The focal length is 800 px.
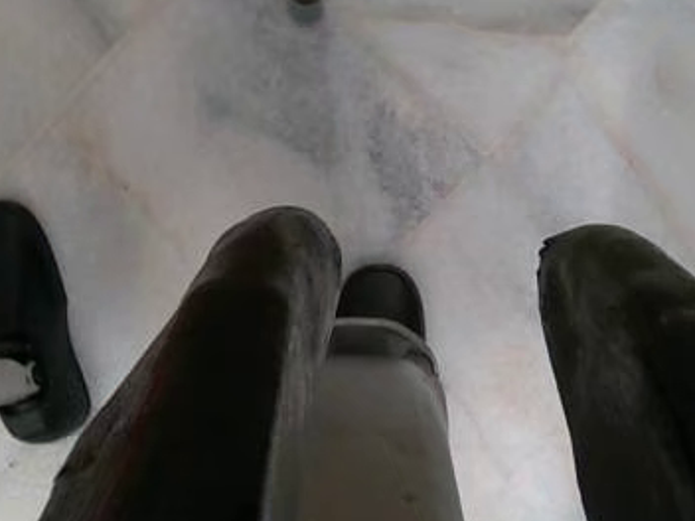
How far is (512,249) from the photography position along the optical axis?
2.106 feet

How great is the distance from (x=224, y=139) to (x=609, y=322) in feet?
1.93

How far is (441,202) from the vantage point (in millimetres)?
640

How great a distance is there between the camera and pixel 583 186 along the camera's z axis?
0.63 metres

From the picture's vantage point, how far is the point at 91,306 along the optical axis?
0.67m

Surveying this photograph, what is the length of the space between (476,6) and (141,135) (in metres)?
0.29

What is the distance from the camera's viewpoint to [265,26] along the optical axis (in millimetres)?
627

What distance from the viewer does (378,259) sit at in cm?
65.0

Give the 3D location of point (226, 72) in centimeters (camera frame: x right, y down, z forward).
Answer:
(-9.8, -15.1, 63.5)

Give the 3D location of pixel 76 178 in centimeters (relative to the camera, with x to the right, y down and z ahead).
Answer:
(-22.2, -6.7, 65.5)

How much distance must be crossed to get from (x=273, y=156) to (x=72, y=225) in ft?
0.58

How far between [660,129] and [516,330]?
0.656 feet

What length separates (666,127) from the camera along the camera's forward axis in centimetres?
62.2

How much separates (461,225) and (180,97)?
9.80 inches

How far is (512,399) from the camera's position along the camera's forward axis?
2.159 ft

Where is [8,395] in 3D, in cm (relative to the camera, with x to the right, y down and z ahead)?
(-23.2, 9.2, 56.0)

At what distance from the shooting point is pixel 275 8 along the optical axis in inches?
24.57

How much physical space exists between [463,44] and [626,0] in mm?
135
